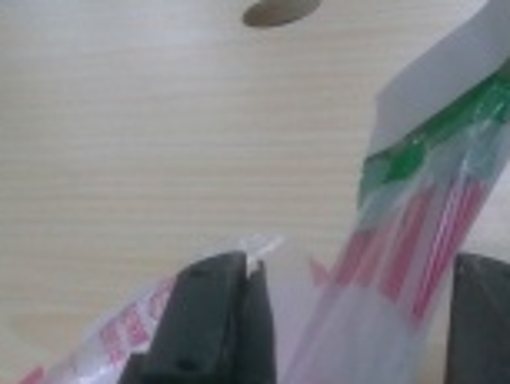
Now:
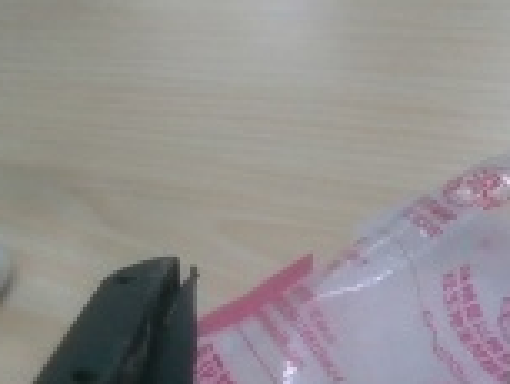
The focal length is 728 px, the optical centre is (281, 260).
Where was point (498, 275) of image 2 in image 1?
hidden
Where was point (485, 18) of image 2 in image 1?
[290, 64]
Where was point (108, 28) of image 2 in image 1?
out of view
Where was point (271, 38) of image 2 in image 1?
[85, 106]
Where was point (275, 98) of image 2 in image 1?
[81, 172]
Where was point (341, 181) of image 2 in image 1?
[136, 258]
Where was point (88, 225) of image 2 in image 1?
out of view
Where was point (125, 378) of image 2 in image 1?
on the gripper
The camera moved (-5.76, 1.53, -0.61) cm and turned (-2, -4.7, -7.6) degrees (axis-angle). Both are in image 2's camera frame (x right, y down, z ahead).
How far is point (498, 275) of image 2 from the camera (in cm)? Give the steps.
Same point in image 1: hidden, so can't triangulate
Estimated depth: about 18.4 cm
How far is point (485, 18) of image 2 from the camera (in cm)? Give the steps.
Same point in image 1: (290, 64)
Lens distortion: small
Without the rotation = (290, 64) rotated by (2, 4.7, 7.6) degrees = (378, 42)
Shift in x = 378 - 485 = -107 px
Pixels from centre = 378 - 281 = 97 px
Depth = (focal length * move right - pixels from centre * move ahead) / shift = (728 * (-5.76) - 97 * (-0.61)) / (-107) = (-4193.28 - (-59.17)) / (-107) = -4134.11 / (-107) = 38.6 cm
